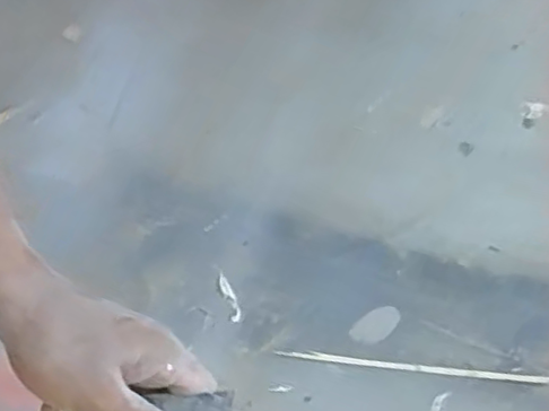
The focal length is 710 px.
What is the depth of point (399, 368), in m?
0.572
